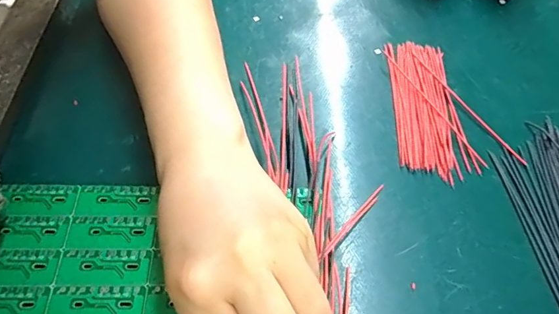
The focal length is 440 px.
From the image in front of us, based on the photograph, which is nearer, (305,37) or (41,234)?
(41,234)

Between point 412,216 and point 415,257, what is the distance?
0.027 metres

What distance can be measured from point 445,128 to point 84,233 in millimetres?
239

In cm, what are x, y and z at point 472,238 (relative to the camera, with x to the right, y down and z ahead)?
(11.6, 4.9, 25.8)

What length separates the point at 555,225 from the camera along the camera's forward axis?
0.261 metres

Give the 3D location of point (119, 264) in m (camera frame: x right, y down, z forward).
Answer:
(-0.087, 0.058, 0.239)

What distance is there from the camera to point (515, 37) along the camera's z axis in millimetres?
364

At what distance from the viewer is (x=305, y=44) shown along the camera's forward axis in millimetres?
348

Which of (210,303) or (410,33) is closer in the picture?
(210,303)

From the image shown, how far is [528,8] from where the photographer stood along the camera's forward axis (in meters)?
0.383

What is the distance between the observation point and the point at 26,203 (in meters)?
0.257

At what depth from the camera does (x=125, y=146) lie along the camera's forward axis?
0.950 ft

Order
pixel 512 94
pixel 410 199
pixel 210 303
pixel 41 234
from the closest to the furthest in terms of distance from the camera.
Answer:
1. pixel 210 303
2. pixel 41 234
3. pixel 410 199
4. pixel 512 94

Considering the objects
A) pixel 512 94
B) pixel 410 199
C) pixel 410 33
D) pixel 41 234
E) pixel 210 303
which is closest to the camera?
pixel 210 303

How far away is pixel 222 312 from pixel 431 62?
0.256m

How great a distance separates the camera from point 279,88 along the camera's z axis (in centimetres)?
32.0

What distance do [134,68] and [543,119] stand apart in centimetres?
28.1

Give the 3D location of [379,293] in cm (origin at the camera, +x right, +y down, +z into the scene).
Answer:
(5.5, 7.5, 23.7)

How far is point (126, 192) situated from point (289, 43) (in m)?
0.171

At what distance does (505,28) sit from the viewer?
1.216 ft

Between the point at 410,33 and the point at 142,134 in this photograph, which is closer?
the point at 142,134

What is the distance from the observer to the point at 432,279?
0.244 m

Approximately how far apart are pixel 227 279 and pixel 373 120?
18.4cm
